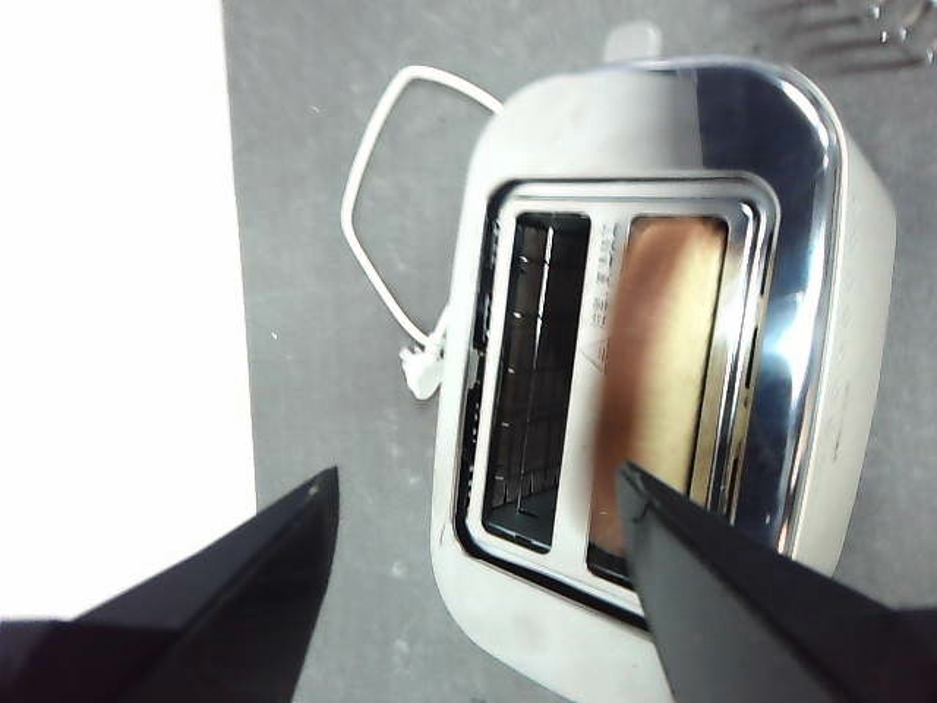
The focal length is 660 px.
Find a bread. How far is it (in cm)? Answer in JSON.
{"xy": [659, 343], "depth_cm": 24.0}
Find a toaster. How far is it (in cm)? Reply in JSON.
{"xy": [505, 629], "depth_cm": 28.4}
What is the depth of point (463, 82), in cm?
51.4
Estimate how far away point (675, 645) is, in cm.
10.8
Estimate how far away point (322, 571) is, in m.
0.121
